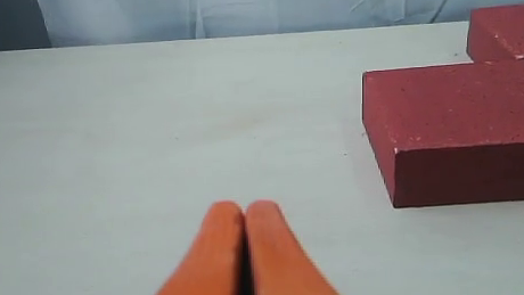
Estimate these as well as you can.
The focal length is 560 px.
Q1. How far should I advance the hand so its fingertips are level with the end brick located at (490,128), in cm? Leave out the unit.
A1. 25.6

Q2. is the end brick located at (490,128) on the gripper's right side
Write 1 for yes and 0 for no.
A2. 1

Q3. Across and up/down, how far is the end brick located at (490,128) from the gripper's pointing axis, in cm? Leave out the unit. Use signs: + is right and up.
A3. [17.3, -8.5]

